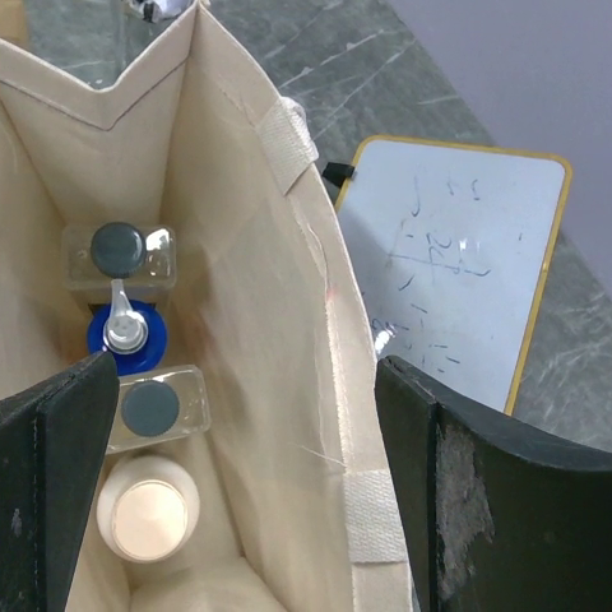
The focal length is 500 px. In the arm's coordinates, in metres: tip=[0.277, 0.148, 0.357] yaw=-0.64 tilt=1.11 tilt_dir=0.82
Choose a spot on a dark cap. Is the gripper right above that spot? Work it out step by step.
Dark cap: at (119, 245)
Where the gripper would land: (196, 387)
Error right in the picture ≈ -0.054 m
Error up in the picture ≈ 0.087 m
Picture right, in the arm's axes = (cos(yaw), sin(yaw)) = (cos(-0.64), sin(-0.64)) = (0.802, -0.597)
Picture up, in the arm's axes = (-sin(yaw), cos(yaw)) = (0.597, 0.802)
Move = error right * picture right + error up * picture up = -0.054 * (0.802, -0.597) + 0.087 * (0.597, 0.802) = (0.009, 0.102) m
Goal = tip + move = (0.277, 0.148) + (0.009, 0.102) = (0.286, 0.250) m
Distance to move = sqrt(0.009^2 + 0.102^2) = 0.102 m
Lined up (within 0.02 m)? 0.102 >= 0.02, so no
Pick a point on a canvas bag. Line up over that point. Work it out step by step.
Canvas bag: at (3, 152)
Where the gripper would land: (196, 387)
Error right in the picture ≈ -0.116 m
Error up in the picture ≈ 0.123 m
Picture right, in the arm's axes = (cos(yaw), sin(yaw)) = (cos(-0.64), sin(-0.64)) = (0.802, -0.597)
Picture up, in the arm's axes = (-sin(yaw), cos(yaw)) = (0.597, 0.802)
Move = error right * picture right + error up * picture up = -0.116 * (0.802, -0.597) + 0.123 * (0.597, 0.802) = (-0.020, 0.168) m
Goal = tip + move = (0.277, 0.148) + (-0.020, 0.168) = (0.257, 0.316) m
Distance to move = sqrt((-0.020)^2 + 0.168^2) = 0.169 m
Lined up already (within 0.02 m)? 0.169 >= 0.02, so no
